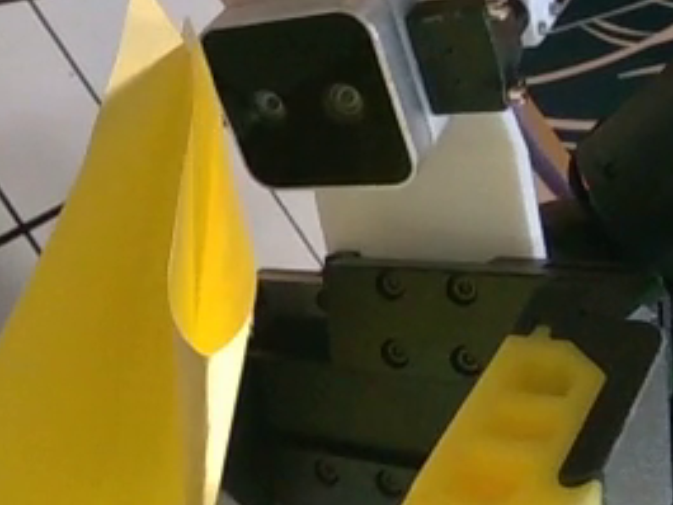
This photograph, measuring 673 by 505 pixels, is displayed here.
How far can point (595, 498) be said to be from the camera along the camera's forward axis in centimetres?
15.3

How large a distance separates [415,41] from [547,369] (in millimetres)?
62

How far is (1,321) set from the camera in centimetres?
35.3

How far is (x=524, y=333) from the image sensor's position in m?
0.187

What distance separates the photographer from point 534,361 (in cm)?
17.9

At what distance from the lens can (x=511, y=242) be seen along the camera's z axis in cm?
20.9

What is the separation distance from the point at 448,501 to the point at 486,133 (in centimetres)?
7.6

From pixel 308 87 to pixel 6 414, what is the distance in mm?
86

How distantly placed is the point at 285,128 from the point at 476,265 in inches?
1.88

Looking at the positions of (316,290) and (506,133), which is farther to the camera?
(316,290)

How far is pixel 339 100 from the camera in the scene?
0.188 metres

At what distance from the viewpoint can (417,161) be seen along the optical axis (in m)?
0.193

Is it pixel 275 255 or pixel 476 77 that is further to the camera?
pixel 275 255

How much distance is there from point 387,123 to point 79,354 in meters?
0.079

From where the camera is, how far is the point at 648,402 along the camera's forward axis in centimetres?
17.1

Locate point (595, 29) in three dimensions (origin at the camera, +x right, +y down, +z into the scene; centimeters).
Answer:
(15.9, -14.0, 65.3)

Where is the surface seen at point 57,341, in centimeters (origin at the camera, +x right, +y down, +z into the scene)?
(-3.8, 1.2, 13.6)

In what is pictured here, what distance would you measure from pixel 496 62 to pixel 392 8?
21 mm

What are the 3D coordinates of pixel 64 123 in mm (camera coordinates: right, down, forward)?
(-122, -58, 440)

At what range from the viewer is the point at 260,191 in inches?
22.00

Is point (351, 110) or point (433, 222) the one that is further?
point (433, 222)

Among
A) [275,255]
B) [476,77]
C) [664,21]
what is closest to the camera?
[476,77]

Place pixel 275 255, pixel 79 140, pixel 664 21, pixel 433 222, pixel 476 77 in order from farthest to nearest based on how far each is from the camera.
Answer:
pixel 664 21, pixel 275 255, pixel 79 140, pixel 433 222, pixel 476 77
